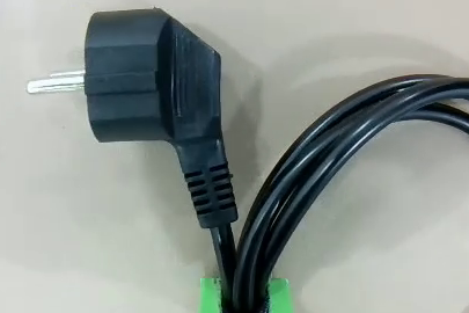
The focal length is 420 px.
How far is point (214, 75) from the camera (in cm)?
10.8
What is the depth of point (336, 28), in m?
0.122
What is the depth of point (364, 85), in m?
0.129
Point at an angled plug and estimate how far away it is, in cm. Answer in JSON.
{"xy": [153, 68], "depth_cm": 9.6}
